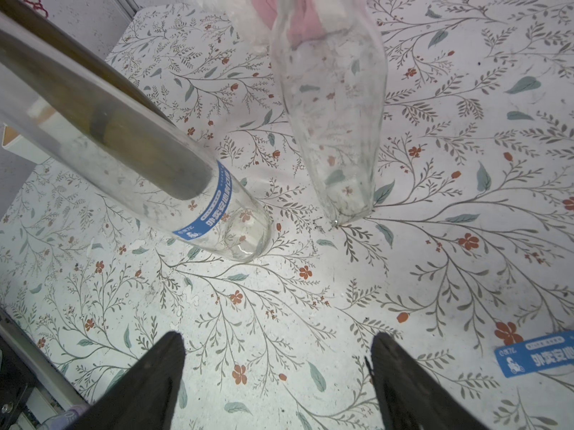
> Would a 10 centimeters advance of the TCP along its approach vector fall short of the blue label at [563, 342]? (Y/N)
N
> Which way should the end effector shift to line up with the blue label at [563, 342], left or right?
right
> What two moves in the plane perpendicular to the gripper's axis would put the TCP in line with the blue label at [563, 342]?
right by 22.9 centimeters, down by 8.8 centimeters
